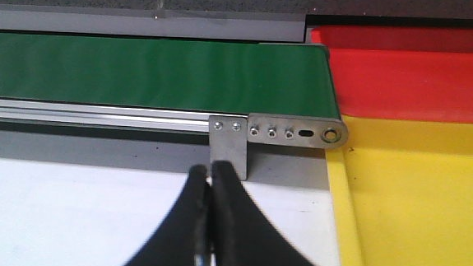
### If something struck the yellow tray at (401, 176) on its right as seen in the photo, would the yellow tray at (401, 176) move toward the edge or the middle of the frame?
The middle

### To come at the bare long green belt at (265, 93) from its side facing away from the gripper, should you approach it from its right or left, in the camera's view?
Right

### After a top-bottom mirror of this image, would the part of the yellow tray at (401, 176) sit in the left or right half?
Right

